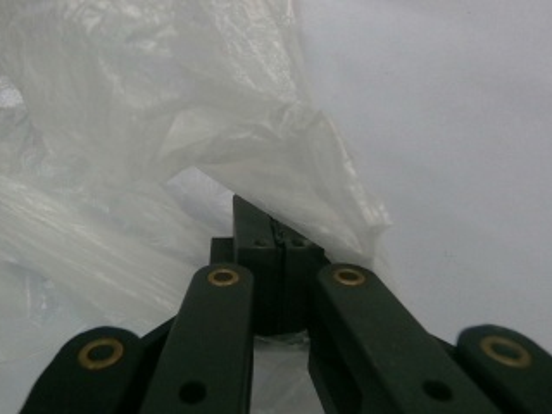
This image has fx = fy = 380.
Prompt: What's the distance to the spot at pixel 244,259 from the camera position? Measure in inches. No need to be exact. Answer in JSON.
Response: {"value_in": 3}

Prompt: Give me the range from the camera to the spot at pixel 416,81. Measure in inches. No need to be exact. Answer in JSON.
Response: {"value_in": 6}

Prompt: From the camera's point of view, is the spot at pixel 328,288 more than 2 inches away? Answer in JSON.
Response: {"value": true}

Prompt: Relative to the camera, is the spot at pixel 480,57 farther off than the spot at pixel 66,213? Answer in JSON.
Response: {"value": true}

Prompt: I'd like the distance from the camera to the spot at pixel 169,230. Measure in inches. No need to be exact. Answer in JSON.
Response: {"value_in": 5}

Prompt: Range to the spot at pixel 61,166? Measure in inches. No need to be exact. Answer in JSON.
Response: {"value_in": 5}

